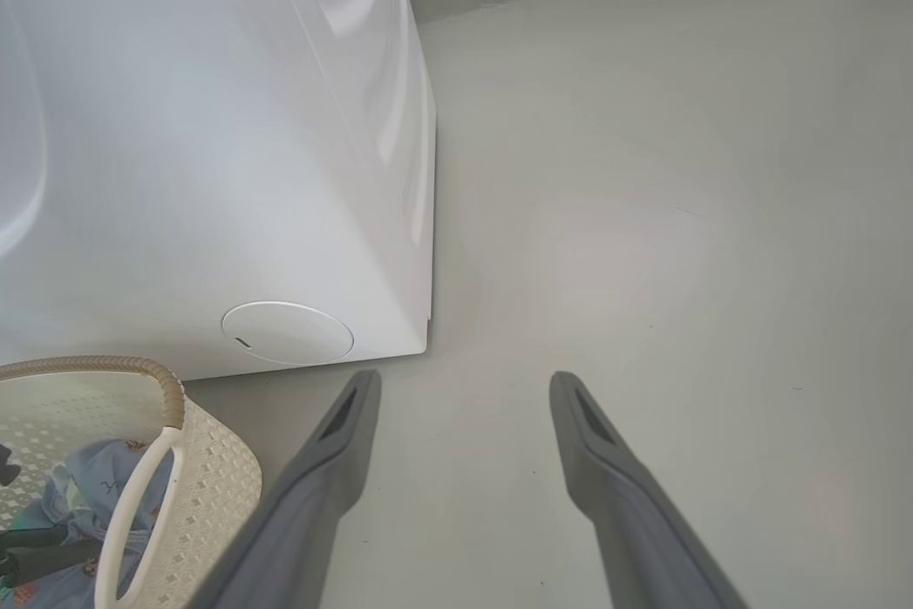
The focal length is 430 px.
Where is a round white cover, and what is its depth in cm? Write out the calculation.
Position in the image: (288, 331)
Edge pixels: (222, 325), (353, 341)
Span in the image = √((353 - 222)² + (341 - 325)²) = 132 px
Real span ≈ 10.8 cm
Depth = focal length × real span / span in the image = 430 × 10.8 / 132 = 35.2 cm
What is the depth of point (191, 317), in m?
0.34
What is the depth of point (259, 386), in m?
0.46
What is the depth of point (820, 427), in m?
0.31
